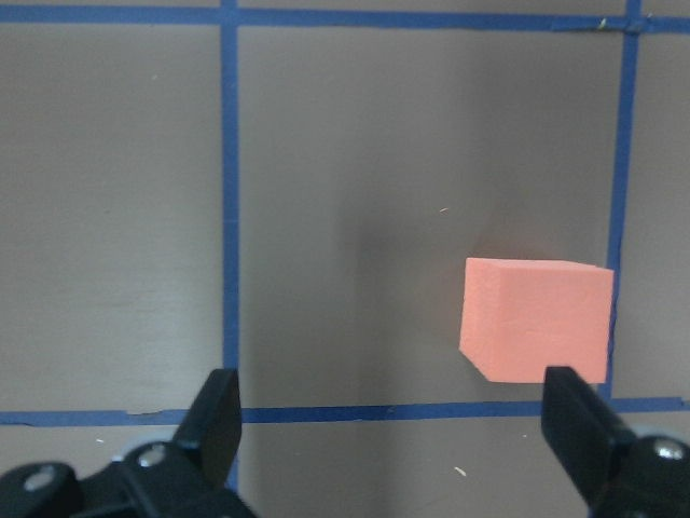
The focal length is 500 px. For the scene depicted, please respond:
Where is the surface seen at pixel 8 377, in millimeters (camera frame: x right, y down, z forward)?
(-212, 73, 308)

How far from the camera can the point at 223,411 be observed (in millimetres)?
129

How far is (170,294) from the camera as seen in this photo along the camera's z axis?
1.014 ft

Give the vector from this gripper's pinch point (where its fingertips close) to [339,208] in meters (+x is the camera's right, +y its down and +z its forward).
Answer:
(-0.021, -0.069, 0.151)

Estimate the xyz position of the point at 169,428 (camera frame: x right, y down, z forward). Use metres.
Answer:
(-0.116, 0.108, 0.317)

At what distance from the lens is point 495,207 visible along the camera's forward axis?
0.316m

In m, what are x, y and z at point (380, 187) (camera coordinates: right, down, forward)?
(0.016, -0.043, 0.310)

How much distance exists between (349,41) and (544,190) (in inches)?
5.94

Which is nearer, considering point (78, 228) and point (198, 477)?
point (198, 477)

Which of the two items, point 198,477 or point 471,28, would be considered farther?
point 471,28

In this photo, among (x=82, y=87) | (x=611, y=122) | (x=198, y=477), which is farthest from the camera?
(x=611, y=122)

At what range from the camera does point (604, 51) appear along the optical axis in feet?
1.018

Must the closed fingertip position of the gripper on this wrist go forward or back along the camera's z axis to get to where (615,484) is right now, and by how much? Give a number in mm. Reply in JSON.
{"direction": "back", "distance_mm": 72}

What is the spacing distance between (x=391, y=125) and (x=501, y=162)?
72 millimetres

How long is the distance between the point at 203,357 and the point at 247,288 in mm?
52

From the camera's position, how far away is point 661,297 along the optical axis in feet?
1.075

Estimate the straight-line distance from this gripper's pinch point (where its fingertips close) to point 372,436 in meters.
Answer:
0.183

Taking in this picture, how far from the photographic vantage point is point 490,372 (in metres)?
0.265

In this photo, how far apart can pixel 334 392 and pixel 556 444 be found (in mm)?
201

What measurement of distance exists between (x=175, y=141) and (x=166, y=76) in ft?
0.126

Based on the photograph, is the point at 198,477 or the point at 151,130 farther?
the point at 151,130

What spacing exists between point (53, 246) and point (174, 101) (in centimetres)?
11.3

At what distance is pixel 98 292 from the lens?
0.307 m

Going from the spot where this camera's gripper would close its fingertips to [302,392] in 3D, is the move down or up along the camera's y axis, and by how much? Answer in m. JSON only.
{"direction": "down", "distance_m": 0.047}

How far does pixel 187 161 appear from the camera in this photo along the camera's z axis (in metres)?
0.302

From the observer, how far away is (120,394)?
1.027 ft

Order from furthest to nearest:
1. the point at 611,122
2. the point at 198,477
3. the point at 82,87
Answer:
the point at 611,122 > the point at 82,87 > the point at 198,477
